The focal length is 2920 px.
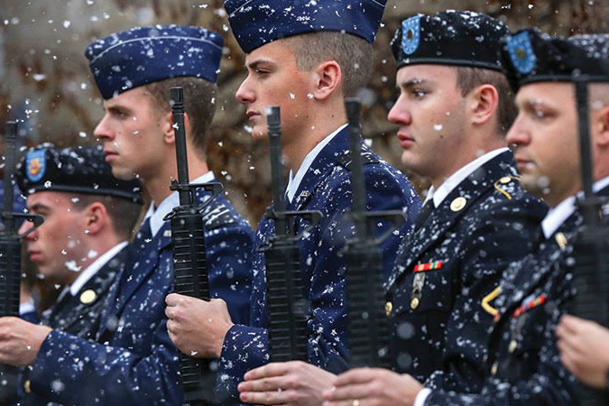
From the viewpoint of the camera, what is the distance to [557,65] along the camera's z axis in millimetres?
7597

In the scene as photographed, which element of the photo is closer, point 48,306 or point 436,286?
point 436,286

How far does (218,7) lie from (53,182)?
5334 mm

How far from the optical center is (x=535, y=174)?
7.57 metres

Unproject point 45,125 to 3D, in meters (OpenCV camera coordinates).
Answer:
(-1.93, -0.57, 21.75)

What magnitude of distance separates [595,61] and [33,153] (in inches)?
314

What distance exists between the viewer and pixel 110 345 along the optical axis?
38.5 feet

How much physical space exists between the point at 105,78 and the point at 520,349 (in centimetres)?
566

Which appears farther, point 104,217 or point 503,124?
point 104,217

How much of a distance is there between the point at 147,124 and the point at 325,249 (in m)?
2.71

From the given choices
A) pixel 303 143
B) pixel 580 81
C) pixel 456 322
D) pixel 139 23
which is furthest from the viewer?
pixel 139 23

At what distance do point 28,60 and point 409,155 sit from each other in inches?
519

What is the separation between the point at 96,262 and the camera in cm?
1419

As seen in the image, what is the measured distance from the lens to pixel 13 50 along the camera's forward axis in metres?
22.4

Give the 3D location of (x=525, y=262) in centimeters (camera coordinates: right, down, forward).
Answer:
(58, 16, 768)

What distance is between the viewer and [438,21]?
9.22 m

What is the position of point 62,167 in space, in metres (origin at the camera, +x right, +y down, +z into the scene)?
(-1.23, -0.18, 14.85)

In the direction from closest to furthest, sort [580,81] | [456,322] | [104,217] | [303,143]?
[580,81], [456,322], [303,143], [104,217]

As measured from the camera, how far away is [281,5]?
1099cm

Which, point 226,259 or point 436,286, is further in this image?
point 226,259

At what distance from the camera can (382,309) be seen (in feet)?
26.2

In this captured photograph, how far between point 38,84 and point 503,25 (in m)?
12.2

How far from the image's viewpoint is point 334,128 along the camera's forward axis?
10.6 metres
